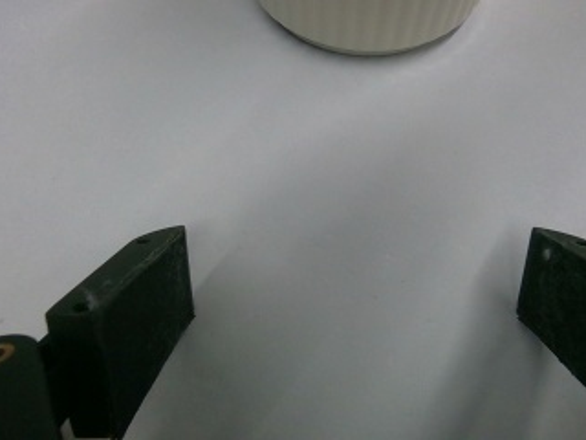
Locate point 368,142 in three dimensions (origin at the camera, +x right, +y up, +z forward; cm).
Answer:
(2.4, 2.4, 12.1)

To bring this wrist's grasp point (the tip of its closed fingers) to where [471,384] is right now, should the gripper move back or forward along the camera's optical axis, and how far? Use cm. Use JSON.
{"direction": "back", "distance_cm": 2.1}

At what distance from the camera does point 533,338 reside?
9.4 centimetres

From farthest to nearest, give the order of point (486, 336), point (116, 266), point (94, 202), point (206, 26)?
point (206, 26) > point (94, 202) > point (486, 336) > point (116, 266)

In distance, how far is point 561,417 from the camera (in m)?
0.087

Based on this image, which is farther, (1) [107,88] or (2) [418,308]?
(1) [107,88]

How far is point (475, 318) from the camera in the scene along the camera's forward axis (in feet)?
0.320

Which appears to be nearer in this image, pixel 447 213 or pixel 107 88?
pixel 447 213

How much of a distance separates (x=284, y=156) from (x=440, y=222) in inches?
1.94

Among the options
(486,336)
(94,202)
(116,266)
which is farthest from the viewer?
(94,202)

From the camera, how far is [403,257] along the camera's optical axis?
0.105m

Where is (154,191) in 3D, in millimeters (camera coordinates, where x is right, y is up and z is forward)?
(-40, 8, 118)

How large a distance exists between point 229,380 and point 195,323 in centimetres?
1.7

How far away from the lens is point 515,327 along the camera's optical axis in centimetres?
9.6

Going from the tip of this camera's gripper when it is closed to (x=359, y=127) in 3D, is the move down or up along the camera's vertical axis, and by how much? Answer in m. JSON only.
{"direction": "up", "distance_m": 0.036}

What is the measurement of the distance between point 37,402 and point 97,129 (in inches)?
3.86

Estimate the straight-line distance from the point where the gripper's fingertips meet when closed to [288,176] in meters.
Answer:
0.028

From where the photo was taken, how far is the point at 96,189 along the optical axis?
0.120 metres

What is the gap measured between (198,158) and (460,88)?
87 mm

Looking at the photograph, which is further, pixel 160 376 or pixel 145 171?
pixel 145 171

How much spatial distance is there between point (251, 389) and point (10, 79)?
130mm

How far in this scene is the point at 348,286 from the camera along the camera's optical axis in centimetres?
10.3

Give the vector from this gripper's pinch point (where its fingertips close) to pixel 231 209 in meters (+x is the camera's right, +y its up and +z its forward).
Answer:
(-0.035, 0.010, 0.002)

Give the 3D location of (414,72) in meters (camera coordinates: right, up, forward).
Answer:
(0.041, 0.050, 0.131)

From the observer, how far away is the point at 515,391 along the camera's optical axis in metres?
0.090

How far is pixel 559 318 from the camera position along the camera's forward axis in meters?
0.075

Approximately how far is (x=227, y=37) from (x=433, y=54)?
72mm
